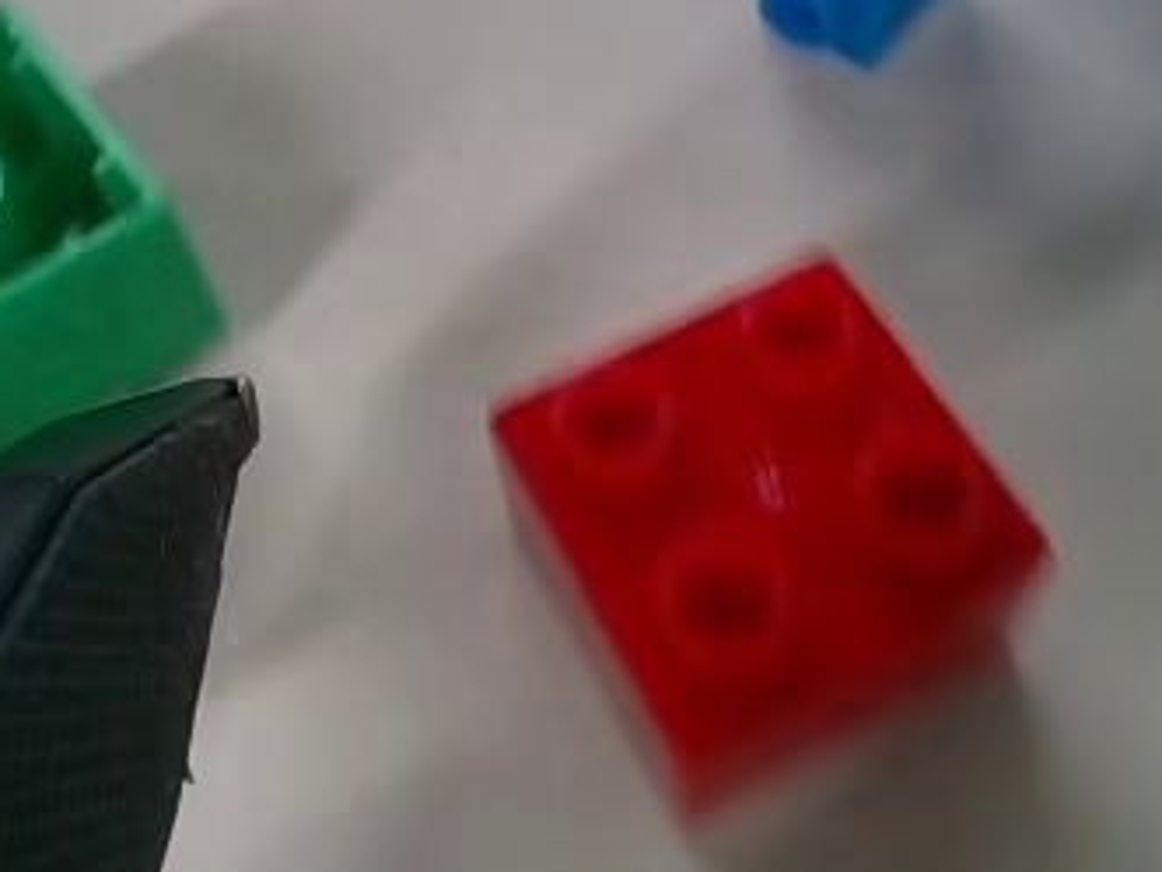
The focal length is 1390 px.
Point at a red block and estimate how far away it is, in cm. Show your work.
Position in the image: (782, 537)
Endpoints: (674, 330), (878, 705)
Apparent size = √((878 - 674)² + (705 - 330)²) = 427 px
Actual size ≈ 3.4 cm
Distance = focal length · actual size / apparent size = 1390 · 3.4 / 427 = 11.1 cm
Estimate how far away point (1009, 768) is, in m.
0.117
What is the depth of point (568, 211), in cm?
15.4
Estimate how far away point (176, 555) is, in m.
0.087
